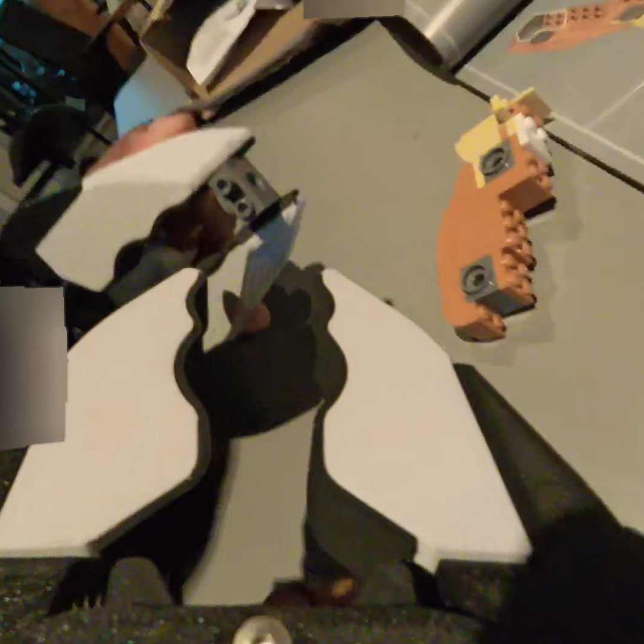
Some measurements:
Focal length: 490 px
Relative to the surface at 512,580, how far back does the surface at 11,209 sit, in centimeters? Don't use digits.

Two hundred ninety-eight centimetres.

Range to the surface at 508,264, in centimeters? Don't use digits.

Eighteen centimetres.

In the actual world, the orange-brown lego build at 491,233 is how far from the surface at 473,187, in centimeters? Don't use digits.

Three centimetres.

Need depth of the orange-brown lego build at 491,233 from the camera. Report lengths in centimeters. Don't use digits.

Nineteen centimetres.

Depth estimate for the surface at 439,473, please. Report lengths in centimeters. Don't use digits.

Eight centimetres.

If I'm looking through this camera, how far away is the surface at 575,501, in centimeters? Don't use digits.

Eight centimetres.

